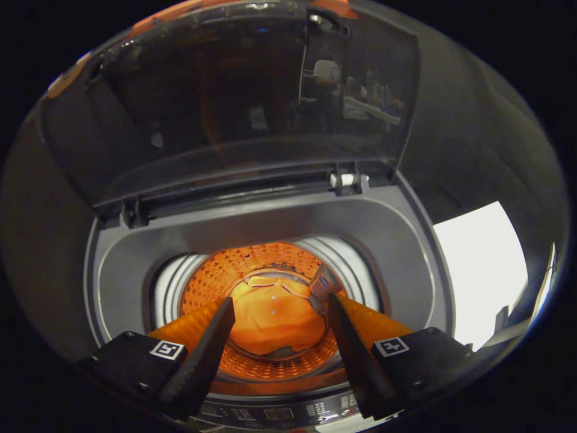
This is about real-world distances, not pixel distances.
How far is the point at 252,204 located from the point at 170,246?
4.09 inches

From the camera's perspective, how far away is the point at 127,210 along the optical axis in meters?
0.144

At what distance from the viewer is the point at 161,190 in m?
0.153

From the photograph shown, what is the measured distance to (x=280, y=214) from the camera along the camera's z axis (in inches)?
6.90

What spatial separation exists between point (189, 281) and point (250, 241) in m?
0.102

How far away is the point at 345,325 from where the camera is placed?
0.099m

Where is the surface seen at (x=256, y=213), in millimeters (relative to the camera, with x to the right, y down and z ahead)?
(-27, -3, 167)

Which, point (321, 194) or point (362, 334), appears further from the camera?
point (321, 194)

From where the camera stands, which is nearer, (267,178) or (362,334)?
(362,334)

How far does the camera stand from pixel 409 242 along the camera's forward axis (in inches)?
6.03

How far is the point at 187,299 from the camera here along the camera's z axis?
0.205m

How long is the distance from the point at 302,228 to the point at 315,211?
1.35 inches

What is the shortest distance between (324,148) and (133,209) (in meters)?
0.193

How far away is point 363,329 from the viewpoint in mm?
90

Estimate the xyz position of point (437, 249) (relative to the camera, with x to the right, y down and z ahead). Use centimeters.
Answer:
(13.6, 3.2, 13.8)

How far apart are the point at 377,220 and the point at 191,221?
17.4 cm

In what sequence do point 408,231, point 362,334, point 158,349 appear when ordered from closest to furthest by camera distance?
point 158,349 < point 362,334 < point 408,231

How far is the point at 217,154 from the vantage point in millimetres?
148

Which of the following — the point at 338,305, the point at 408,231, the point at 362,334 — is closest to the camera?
the point at 362,334

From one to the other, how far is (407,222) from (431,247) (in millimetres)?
36

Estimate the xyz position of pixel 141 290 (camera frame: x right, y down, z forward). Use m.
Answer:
(-0.155, 0.089, 0.151)

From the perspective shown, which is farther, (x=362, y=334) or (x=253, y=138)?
(x=253, y=138)

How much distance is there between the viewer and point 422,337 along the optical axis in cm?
6.2
